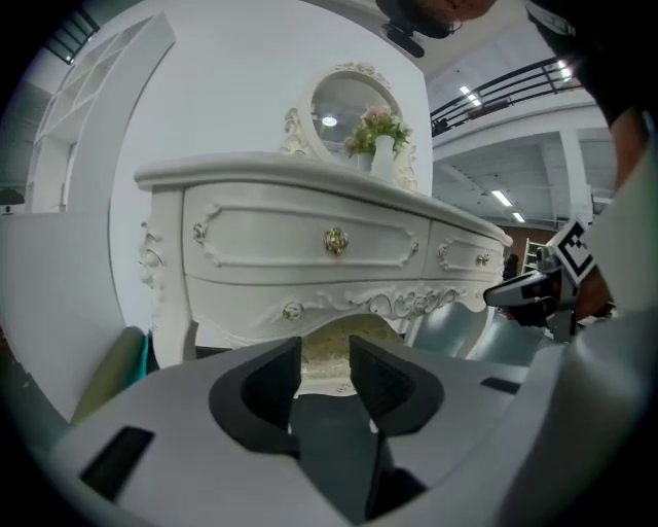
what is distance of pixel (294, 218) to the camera 171 mm
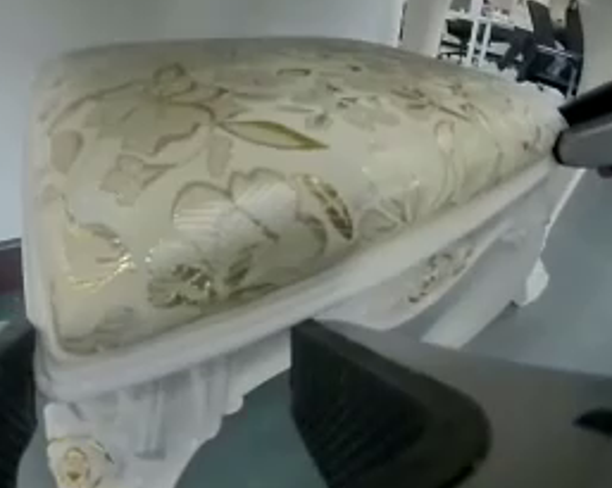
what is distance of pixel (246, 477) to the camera 433 mm
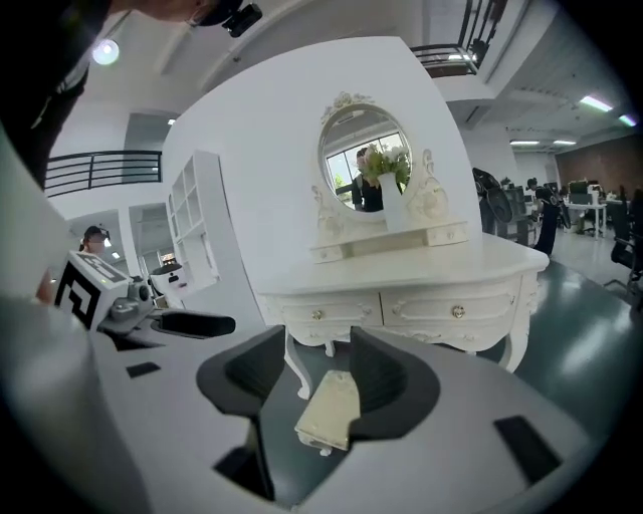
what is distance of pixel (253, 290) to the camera 1293 mm
